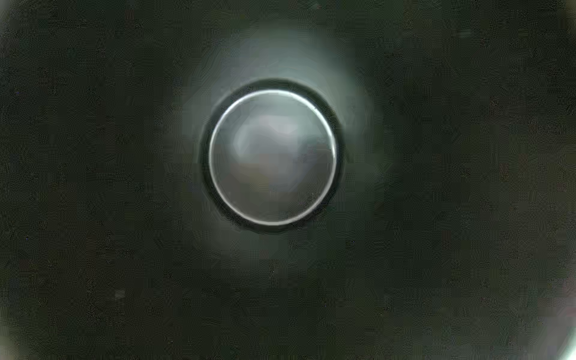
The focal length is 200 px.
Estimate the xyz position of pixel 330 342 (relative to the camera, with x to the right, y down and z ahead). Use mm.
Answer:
(15, 47, 60)

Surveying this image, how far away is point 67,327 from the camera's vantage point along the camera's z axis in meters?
0.059

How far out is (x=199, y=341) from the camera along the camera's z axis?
7.3 cm

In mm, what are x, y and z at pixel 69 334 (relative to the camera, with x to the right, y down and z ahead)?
(-61, 43, 58)

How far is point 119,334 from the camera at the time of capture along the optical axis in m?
0.065

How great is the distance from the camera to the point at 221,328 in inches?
2.71

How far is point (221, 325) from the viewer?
7.0 centimetres

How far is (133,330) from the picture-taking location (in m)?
0.067

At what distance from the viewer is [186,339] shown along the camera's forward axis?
72 millimetres

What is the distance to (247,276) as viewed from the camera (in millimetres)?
93

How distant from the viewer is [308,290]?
9.1 cm
